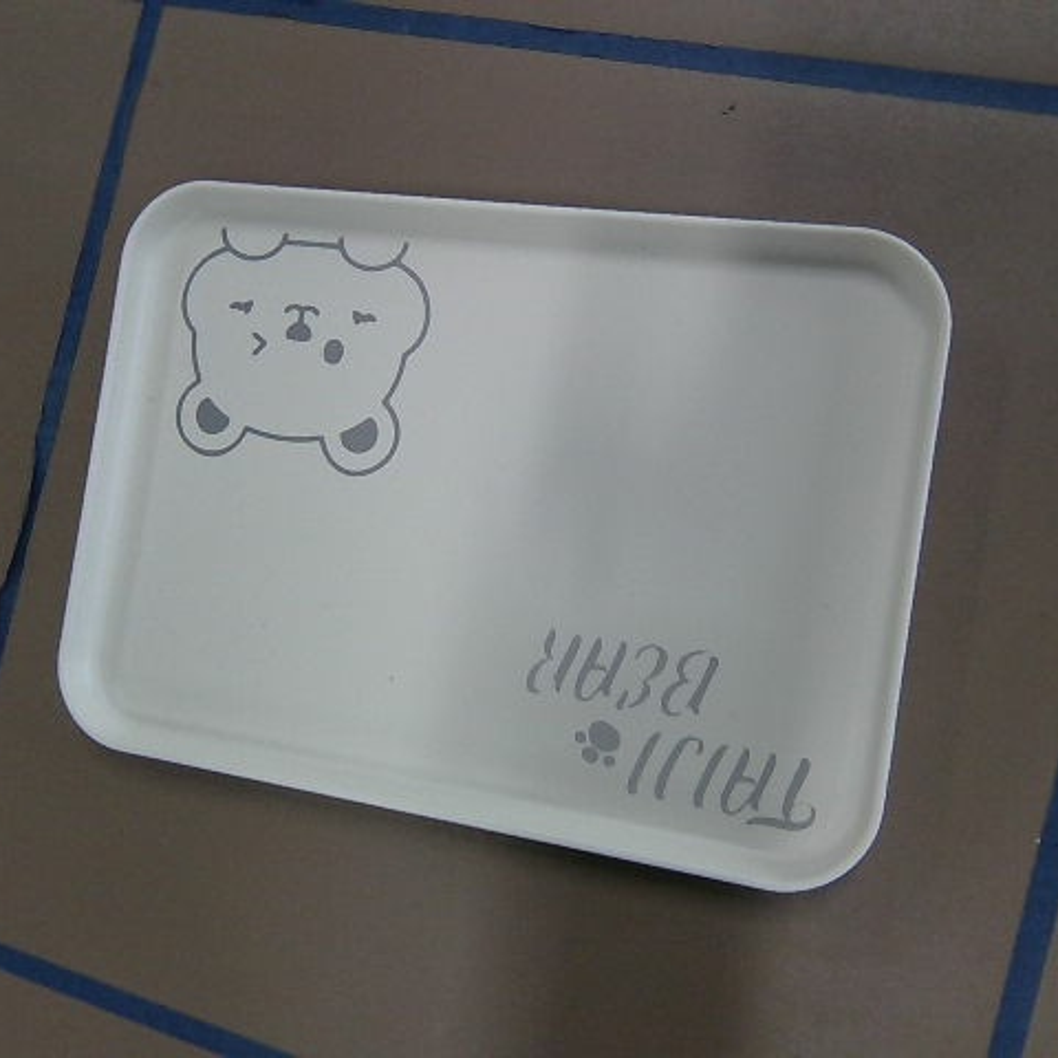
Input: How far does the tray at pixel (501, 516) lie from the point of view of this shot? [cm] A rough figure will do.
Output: 37
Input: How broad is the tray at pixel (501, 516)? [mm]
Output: 308
